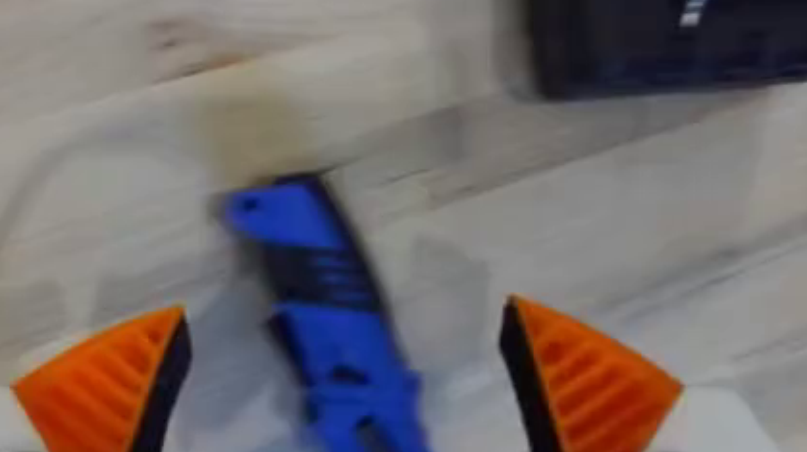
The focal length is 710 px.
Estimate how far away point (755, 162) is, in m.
0.408
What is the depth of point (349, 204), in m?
0.340
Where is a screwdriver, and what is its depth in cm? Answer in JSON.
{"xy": [338, 387], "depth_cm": 30.2}
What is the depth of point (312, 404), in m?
0.308
